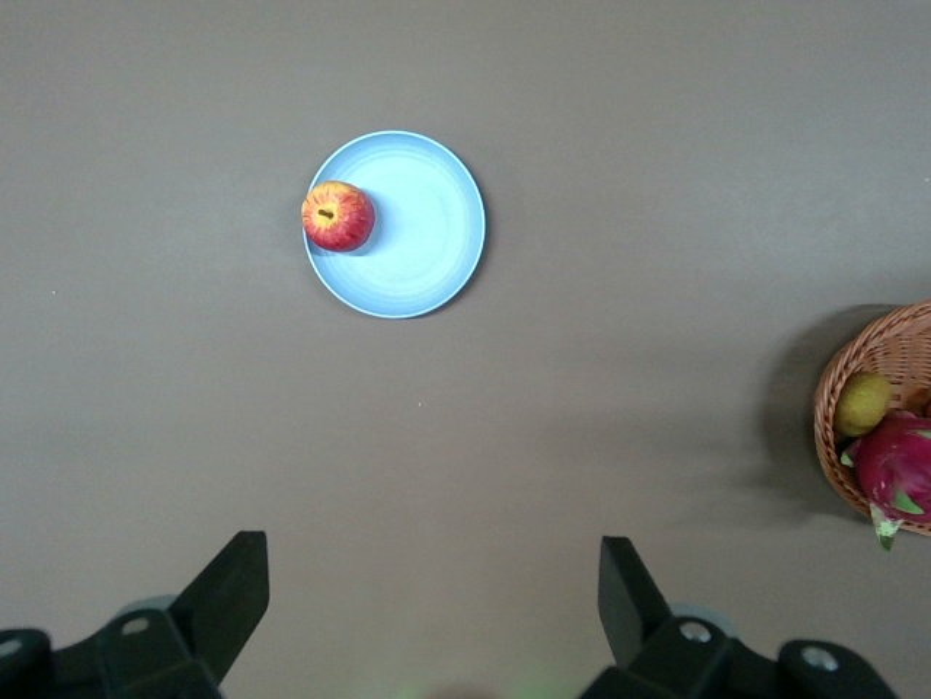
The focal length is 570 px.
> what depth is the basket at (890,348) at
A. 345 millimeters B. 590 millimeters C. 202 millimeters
B
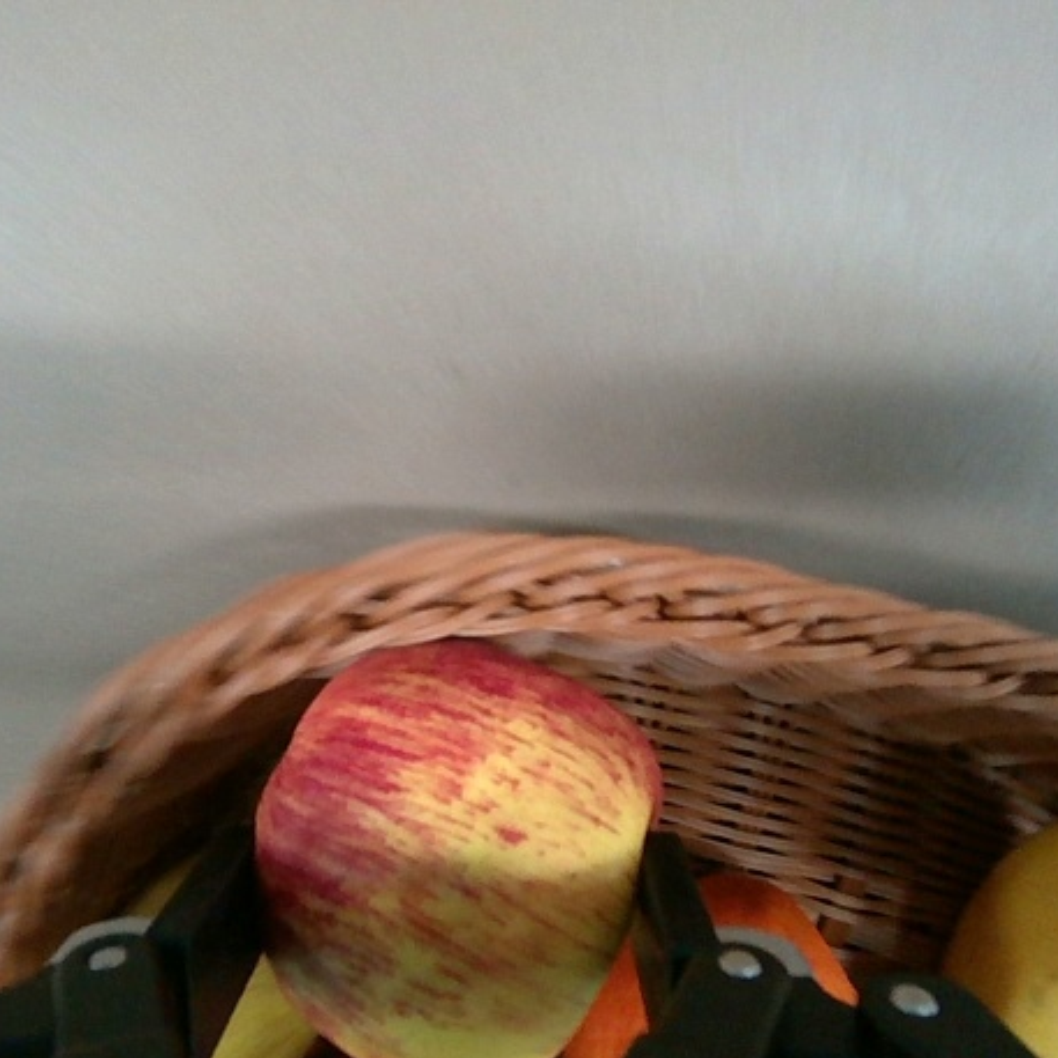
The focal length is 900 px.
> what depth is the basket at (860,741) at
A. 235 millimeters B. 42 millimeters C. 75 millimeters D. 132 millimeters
A
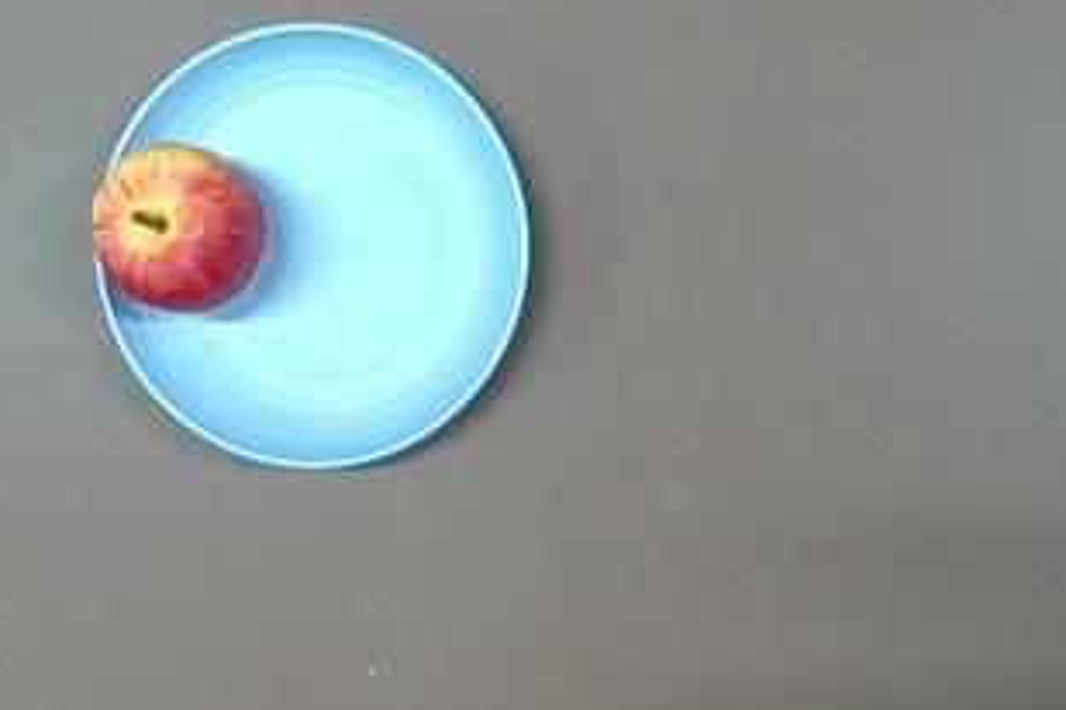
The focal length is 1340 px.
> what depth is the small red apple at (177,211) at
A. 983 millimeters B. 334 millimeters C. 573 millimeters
C
